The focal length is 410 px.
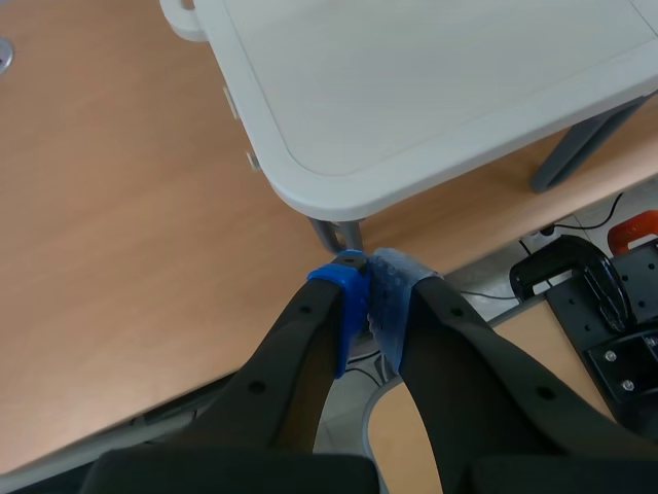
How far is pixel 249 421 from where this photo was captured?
6.2 cm

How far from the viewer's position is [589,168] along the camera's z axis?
47.8 centimetres

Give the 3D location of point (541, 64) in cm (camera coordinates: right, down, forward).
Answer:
(14.1, -12.9, 27.0)

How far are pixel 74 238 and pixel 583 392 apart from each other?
64.7 centimetres

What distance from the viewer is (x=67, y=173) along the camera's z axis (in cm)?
57.4

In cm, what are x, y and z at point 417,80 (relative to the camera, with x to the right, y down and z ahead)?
(5.9, -12.1, 27.9)

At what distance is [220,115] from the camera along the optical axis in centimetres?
56.7

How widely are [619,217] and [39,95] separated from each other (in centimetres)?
141.1

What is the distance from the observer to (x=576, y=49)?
26.9 centimetres

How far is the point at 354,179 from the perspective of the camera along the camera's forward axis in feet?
0.88

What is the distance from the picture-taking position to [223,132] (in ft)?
1.84

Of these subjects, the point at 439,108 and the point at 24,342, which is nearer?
the point at 439,108

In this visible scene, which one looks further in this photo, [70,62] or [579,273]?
[70,62]

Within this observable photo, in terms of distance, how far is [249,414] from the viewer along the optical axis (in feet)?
0.21

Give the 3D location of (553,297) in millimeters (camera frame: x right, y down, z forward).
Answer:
(233, 45, 423)

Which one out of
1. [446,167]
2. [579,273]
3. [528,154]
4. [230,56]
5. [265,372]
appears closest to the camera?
[265,372]

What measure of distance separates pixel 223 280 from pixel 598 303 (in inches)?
16.73

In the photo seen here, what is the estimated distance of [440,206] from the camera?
1.610ft

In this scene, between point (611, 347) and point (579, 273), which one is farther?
point (579, 273)

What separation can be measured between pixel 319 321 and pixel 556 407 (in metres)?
0.05

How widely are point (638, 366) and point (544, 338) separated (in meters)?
0.08

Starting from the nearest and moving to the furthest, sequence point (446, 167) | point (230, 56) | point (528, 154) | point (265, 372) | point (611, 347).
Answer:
point (265, 372) < point (446, 167) < point (230, 56) < point (611, 347) < point (528, 154)

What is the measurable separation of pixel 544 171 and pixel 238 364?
411mm
